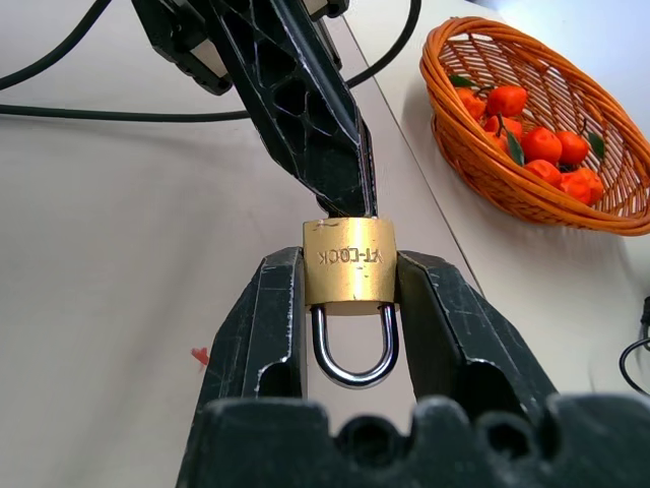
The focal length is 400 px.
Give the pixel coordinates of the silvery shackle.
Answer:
(353, 350)

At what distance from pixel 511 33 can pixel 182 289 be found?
17.76 inches

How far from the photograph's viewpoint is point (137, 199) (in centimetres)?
23.7

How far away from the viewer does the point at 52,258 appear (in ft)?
0.657

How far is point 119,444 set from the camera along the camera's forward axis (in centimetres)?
17.1

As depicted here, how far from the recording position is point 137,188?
9.46 inches

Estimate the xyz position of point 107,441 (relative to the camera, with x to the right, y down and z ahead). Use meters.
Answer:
(-0.092, 0.085, 0.170)

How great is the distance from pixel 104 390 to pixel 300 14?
173mm

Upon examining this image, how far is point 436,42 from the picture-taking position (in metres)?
0.375

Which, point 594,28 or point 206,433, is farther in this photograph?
point 594,28

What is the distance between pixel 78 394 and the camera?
175 mm

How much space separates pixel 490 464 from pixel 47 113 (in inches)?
11.12

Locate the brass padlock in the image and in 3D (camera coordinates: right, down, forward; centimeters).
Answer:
[351,273], at (0.7, 0.7, 9.5)

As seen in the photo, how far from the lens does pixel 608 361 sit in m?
0.327

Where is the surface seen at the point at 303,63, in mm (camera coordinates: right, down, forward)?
(-5, -45, 101)

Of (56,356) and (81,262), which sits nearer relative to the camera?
(56,356)

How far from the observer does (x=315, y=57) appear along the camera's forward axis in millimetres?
102

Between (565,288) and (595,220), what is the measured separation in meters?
0.078
